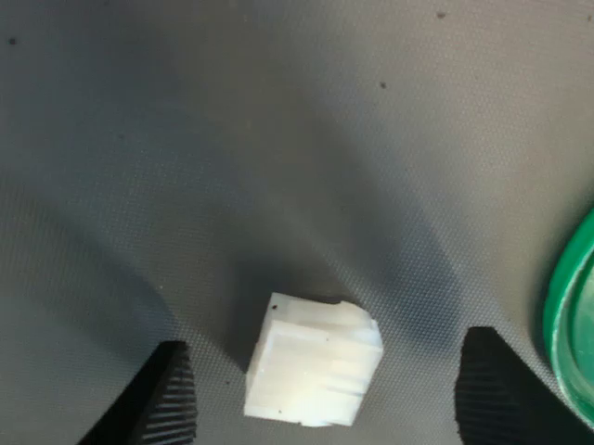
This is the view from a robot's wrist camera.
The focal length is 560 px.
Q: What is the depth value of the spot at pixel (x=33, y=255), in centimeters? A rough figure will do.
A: 11 centimeters
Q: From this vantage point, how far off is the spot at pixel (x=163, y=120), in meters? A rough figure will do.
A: 0.10 meters
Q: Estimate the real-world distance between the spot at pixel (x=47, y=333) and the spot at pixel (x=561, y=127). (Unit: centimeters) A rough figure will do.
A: 11 centimeters
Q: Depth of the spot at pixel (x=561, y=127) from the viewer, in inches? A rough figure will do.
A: 4 inches
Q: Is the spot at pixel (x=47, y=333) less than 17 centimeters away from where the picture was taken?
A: yes
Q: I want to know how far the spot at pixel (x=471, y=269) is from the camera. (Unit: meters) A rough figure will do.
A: 0.12 meters
